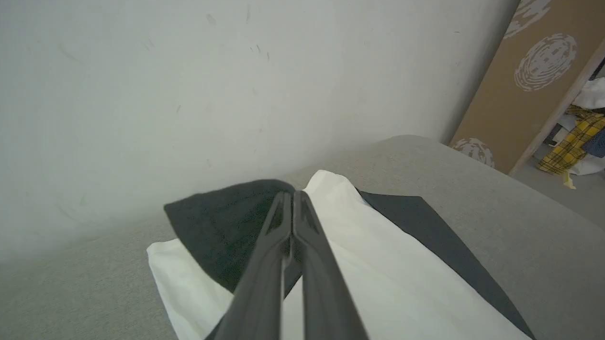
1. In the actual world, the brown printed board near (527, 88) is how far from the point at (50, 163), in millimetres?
1254 mm.
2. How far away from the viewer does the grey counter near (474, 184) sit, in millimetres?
447 mm.
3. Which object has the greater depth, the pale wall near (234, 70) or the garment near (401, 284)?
The pale wall.
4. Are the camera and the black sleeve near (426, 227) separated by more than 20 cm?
Yes.
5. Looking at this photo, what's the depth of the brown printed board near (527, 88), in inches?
30.1 in.
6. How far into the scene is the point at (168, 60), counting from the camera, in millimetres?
359 mm.
